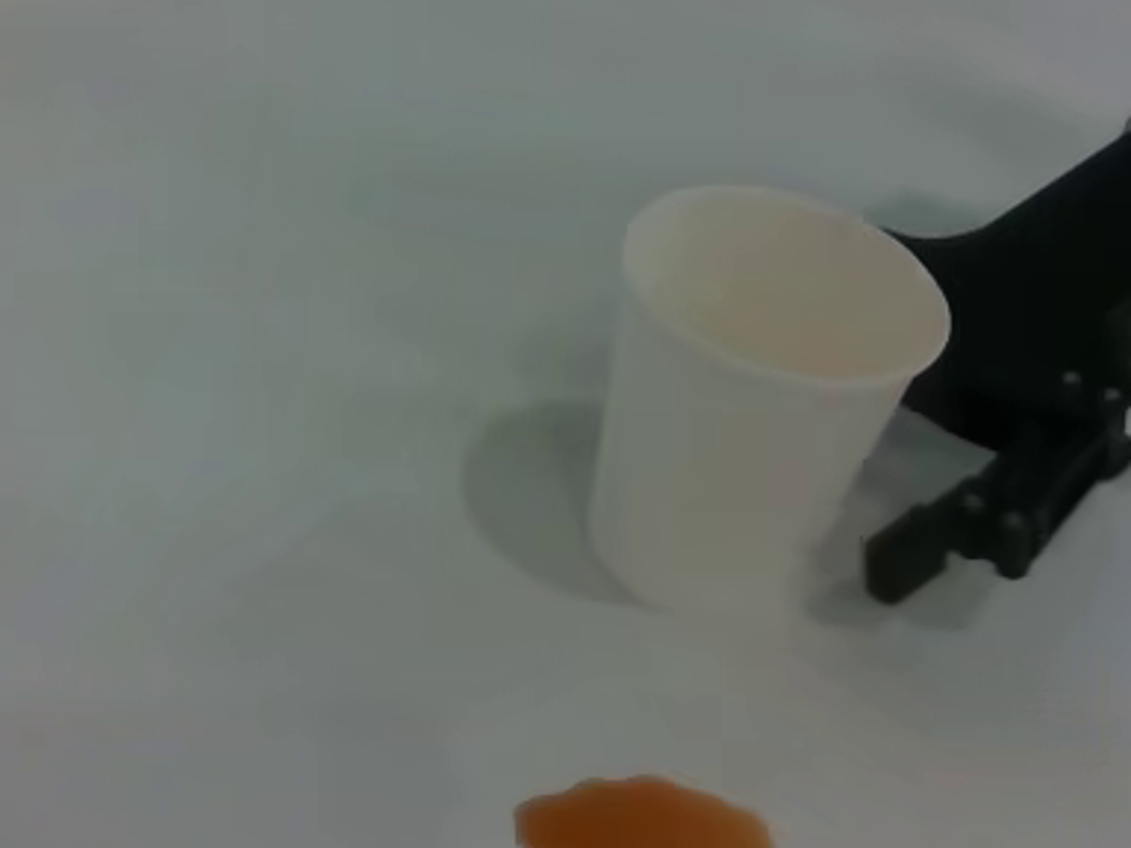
Question: If the frame stays fixed, which way must the picture move to put the white cup at <781, 322> in the centre, left or right?
Answer: Left.

Question: If the ratio of the length of the white cup at <781, 322> to the length of the stain at <649, 846> were reported as greater than 1, would that be an error?
Answer: No.

Question: The white cup at <781, 322> is smaller than the stain at <649, 846> in real life: false or true?
Answer: False.

